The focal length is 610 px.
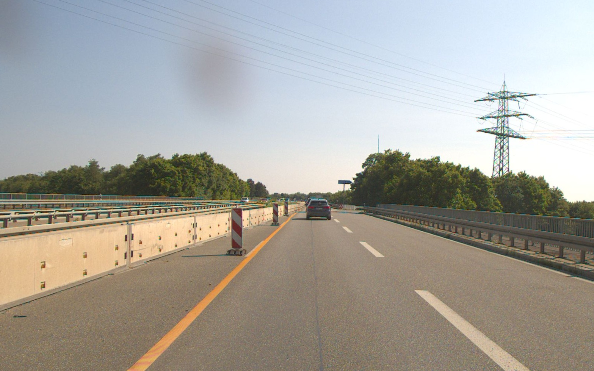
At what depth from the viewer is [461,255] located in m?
17.1

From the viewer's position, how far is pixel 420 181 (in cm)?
6228

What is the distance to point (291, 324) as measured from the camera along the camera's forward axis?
7367 millimetres

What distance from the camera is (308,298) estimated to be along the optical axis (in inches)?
361

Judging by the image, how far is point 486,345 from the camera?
6.38 metres

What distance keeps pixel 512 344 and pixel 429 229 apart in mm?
24228

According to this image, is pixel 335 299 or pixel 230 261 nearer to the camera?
pixel 335 299

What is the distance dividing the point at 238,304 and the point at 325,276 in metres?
3.45

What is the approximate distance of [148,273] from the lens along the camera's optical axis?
39.7ft

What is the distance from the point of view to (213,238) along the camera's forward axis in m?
21.2

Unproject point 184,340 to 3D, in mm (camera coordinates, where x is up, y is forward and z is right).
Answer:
(-1556, 6462, -1181)

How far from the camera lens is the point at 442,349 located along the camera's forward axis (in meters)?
6.17

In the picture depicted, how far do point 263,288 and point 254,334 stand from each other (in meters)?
3.38

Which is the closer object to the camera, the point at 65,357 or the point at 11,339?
the point at 65,357

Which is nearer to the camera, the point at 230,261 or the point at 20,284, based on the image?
the point at 20,284

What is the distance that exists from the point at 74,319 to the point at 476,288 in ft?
22.1

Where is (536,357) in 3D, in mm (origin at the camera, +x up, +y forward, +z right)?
(-1629, 5959, 2374)

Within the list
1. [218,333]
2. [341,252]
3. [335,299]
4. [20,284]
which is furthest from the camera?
[341,252]

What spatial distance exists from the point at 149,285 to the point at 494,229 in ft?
47.2

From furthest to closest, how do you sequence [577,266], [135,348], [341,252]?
1. [341,252]
2. [577,266]
3. [135,348]

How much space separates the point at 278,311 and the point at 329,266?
564 cm

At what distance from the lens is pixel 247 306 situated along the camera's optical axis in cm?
851

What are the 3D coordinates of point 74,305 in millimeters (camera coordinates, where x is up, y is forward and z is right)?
(-1558, 8446, -3016)
